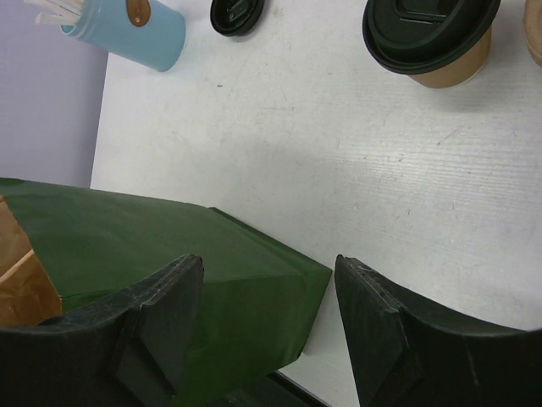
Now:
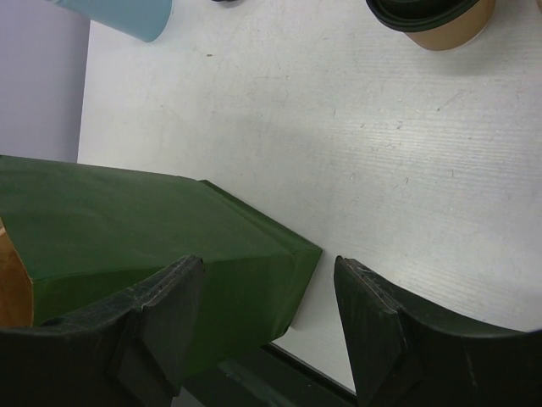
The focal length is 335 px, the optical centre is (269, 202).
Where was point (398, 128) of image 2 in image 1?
[399, 160]
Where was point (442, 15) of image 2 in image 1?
[437, 61]
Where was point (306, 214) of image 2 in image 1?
[310, 242]
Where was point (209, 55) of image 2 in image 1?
[219, 86]
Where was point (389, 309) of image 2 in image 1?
on the gripper
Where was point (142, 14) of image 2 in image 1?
[157, 47]
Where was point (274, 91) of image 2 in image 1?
[281, 122]
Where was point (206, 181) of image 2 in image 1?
[214, 208]
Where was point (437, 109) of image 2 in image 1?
[437, 144]
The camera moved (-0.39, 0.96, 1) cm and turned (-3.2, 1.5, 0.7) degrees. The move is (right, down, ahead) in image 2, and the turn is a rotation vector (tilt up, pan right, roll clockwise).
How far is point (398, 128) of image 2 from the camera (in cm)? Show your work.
Same point in image 1: (399, 160)
Lens distortion: small
Without the rotation = (399, 160) rotated by (3.2, -1.5, -0.7) degrees = (389, 140)
Disparity in y = 140 − 128 = 12 px
Pixels from centre = 140 − 202 = -62 px
Depth = (focal length × move down − pixels from centre × move ahead) ÷ disparity = (335 × 0.96 − (-62) × 1) ÷ 12 = (321.6 − (-62)) ÷ 12 = 383.6 ÷ 12 = 32.0 cm
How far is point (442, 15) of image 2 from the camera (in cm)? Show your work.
Same point in image 1: (437, 61)
Lens distortion: small
Without the rotation = (437, 61) rotated by (3.2, -1.5, -0.7) degrees = (428, 38)
Disparity in y = 38 − 15 = 23 px
Pixels from centre = 38 − 202 = -164 px
Depth = (focal length × move down − pixels from centre × move ahead) ÷ disparity = (335 × 0.96 − (-164) × 1) ÷ 23 = (321.6 − (-164)) ÷ 23 = 485.6 ÷ 23 = 21.1 cm
